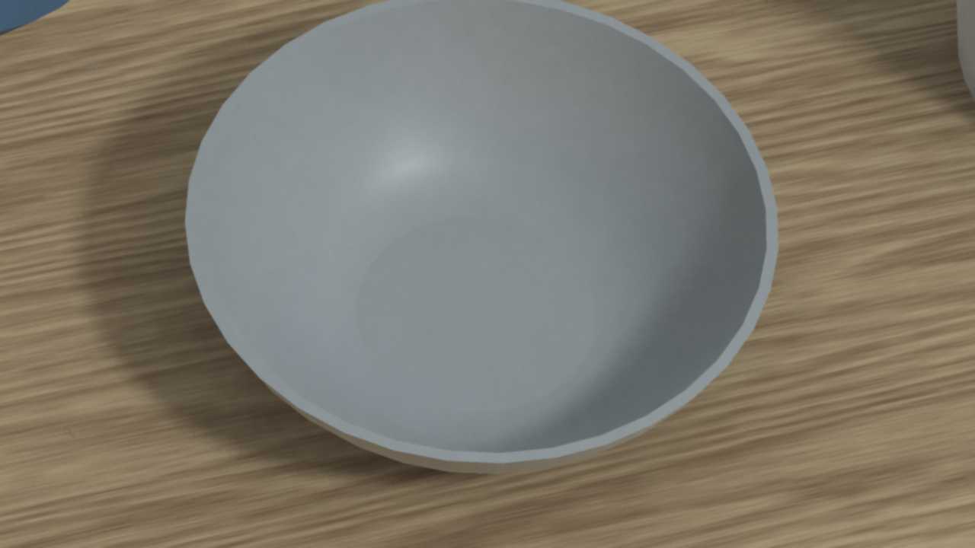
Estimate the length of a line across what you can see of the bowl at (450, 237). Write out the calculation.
Real span ~ 15.1 cm
Edge pixels: (187, 237), (777, 237)
Apparent span = 777 - 187 = 590 px
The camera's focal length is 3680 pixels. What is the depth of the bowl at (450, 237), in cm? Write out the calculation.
Distance from the camera = focal length * real span / apparent span = 3680 * 15.1 / 590 = 94.2 cm
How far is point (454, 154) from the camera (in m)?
1.00
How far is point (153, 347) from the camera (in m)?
0.97
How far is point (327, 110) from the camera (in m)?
0.99
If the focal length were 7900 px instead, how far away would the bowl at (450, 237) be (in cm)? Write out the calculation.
Distance from the camera = focal length * real span / apparent span = 7900 * 15.1 / 590 = 202.2 cm
